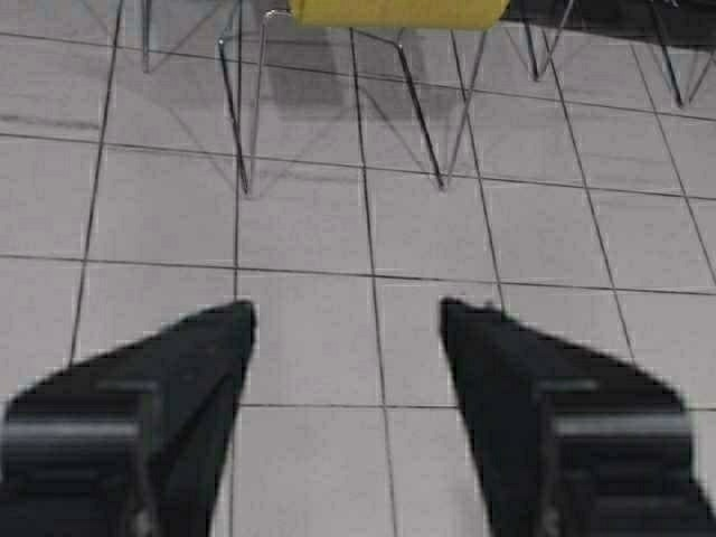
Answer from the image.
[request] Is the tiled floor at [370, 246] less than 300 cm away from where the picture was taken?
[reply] yes
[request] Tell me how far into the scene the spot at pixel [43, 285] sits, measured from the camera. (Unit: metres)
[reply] 1.391 m
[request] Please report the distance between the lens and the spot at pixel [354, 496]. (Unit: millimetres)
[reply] 1332 mm
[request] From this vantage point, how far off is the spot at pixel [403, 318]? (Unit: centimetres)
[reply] 153.6 cm
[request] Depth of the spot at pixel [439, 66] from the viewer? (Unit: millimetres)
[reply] 1904 mm
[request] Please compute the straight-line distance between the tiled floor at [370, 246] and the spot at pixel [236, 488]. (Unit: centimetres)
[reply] 58.9 cm
